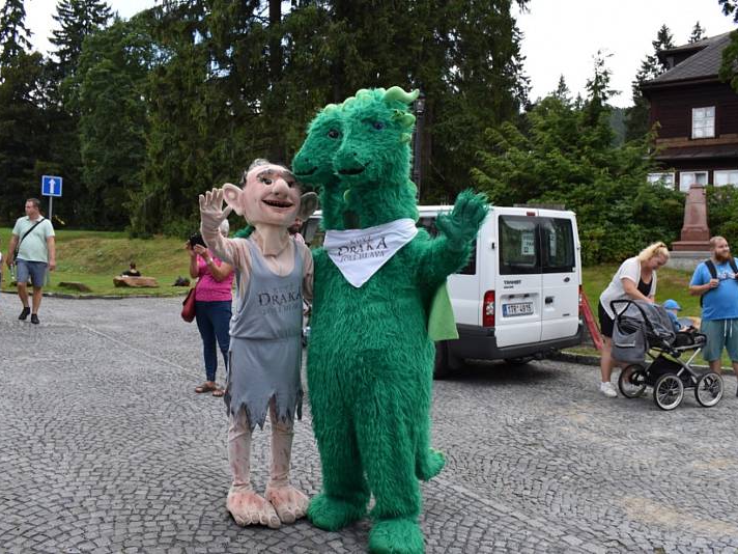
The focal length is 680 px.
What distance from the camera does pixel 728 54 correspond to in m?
22.3

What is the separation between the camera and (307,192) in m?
3.93

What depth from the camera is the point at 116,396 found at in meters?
6.50

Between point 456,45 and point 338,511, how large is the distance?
21.8 meters

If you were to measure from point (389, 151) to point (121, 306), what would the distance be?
43.2 feet

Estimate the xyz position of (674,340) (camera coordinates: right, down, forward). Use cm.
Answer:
(305, 64, 679)

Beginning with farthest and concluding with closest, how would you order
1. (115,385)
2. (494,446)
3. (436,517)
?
(115,385), (494,446), (436,517)

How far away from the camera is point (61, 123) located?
5104 centimetres

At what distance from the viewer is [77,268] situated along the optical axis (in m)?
28.3

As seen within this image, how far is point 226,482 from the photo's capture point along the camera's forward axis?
417cm

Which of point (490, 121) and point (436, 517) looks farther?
point (490, 121)

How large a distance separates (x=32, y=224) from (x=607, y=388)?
343 inches

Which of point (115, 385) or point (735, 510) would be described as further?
point (115, 385)

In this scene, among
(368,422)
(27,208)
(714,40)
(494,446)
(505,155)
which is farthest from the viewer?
(714,40)

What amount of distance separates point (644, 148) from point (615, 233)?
342cm

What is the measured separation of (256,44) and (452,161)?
7468mm

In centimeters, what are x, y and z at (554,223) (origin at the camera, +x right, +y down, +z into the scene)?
(225, -65, 827)

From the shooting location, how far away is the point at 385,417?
3159 mm

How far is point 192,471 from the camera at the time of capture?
14.3 feet

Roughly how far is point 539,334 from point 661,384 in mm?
1635

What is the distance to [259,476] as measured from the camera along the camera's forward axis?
14.3 ft

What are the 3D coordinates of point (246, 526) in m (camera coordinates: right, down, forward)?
(-0.63, 1.28, 3.51)

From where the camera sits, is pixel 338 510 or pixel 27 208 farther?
pixel 27 208
